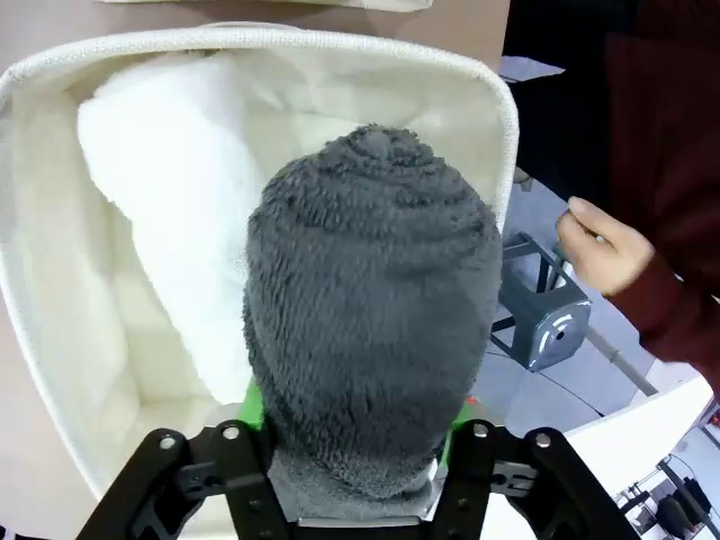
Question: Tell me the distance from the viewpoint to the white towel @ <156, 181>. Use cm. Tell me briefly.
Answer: Estimated at 15.5 centimeters.

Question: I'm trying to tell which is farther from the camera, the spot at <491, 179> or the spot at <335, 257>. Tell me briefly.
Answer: It would be the spot at <491, 179>.

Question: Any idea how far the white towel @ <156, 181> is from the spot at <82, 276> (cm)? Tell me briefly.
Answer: My estimate is 8.8 centimeters.

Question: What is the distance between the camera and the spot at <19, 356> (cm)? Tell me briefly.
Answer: Looks like 24.5 centimeters.

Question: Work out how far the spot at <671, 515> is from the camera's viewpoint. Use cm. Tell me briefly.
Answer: About 294.0 centimeters from the camera.

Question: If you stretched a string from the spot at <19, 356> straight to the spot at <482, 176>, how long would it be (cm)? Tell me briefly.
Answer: It's about 35.8 centimeters.

